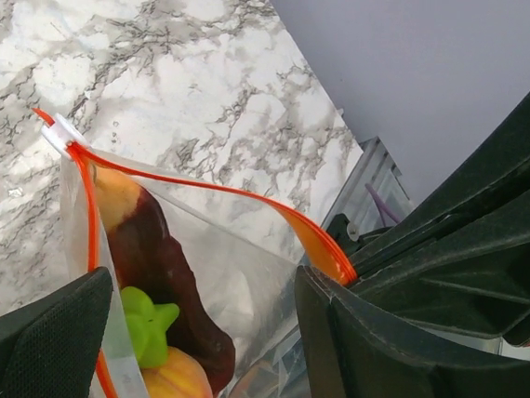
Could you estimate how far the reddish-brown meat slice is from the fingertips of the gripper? About 11.6 centimetres from the reddish-brown meat slice.
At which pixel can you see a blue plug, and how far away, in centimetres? I can't spot any blue plug.
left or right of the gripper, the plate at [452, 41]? I can't tell, because I don't see any plate.
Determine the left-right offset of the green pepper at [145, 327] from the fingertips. Looks like 4.0 centimetres left.
